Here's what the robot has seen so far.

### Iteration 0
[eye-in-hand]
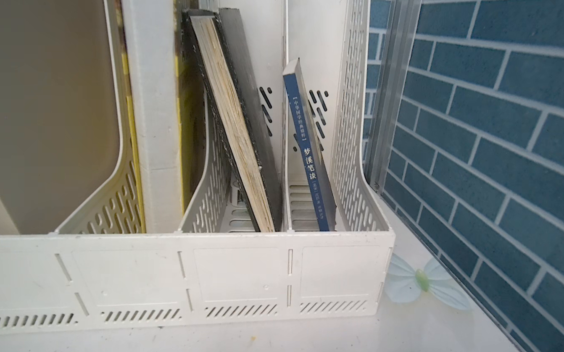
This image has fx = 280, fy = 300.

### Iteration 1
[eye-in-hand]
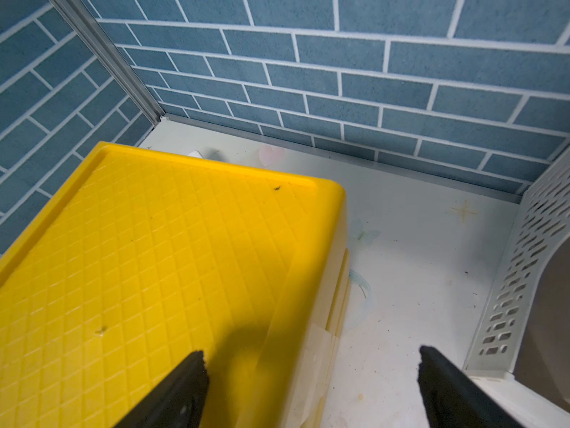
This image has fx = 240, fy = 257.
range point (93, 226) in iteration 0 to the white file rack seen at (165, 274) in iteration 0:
77 mm
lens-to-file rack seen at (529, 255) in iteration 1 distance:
229 mm
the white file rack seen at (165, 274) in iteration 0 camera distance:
220 mm
